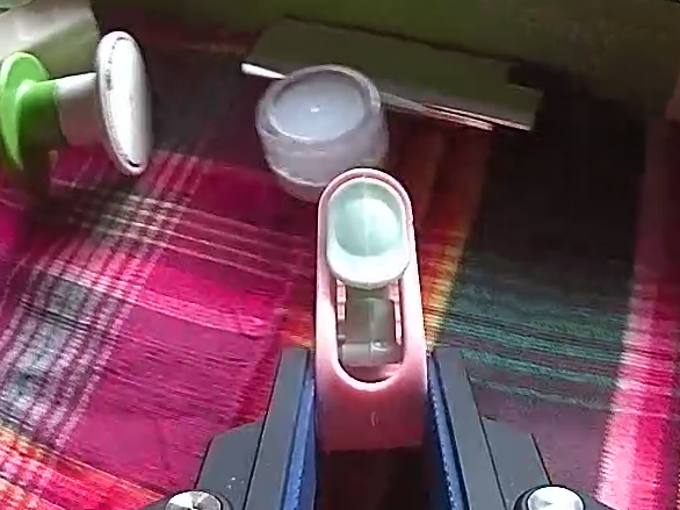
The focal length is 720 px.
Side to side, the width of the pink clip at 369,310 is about 1.7cm.
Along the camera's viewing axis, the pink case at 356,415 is 10.8cm out.
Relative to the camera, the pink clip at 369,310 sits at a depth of 11.7cm.
